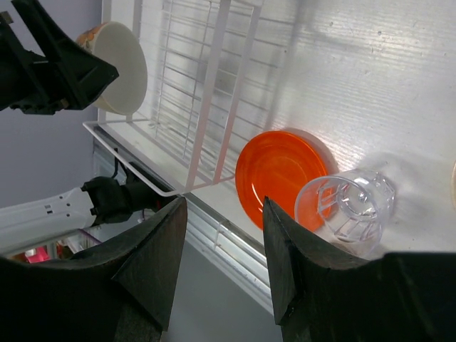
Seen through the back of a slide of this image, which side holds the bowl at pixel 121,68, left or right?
right
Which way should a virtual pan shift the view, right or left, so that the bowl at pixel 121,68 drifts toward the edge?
right
